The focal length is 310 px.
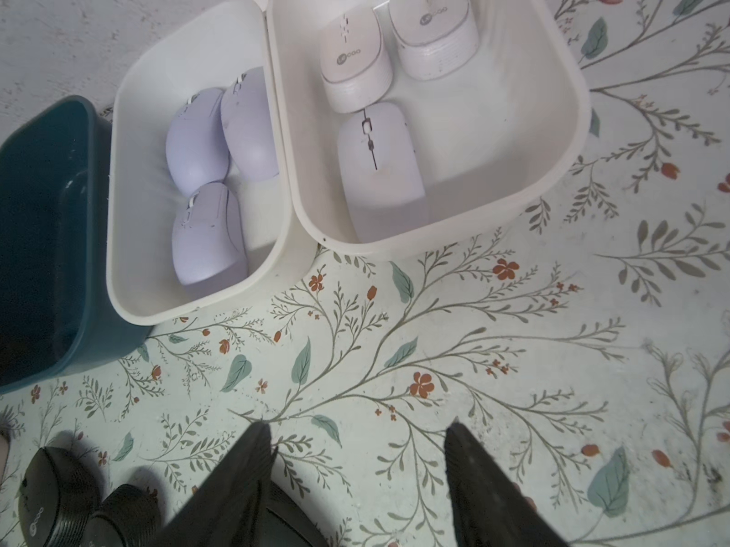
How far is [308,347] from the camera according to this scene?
9.49 inches

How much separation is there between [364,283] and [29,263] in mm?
407

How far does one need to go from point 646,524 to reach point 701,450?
0.04 meters

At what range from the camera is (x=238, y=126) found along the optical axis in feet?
0.86

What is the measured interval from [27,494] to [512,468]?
399mm

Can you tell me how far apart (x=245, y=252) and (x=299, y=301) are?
6.8 cm

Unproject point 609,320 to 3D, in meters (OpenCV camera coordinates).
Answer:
(0.144, 0.026, 0.185)

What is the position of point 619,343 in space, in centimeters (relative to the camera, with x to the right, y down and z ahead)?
(14.7, 3.7, 18.2)

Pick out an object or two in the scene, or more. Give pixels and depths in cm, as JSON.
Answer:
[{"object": "white box", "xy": [551, 177], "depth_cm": 14.7}]

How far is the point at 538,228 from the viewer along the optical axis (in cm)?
20.7

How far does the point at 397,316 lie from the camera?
225mm

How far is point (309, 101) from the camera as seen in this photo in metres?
0.24

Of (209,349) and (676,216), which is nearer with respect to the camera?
(676,216)

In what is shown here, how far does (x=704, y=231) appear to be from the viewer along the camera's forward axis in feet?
0.59

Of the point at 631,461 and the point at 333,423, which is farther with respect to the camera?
the point at 333,423

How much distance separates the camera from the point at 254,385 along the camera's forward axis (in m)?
0.25

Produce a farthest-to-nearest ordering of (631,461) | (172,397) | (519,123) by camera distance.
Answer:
1. (172,397)
2. (519,123)
3. (631,461)

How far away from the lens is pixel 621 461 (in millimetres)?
172
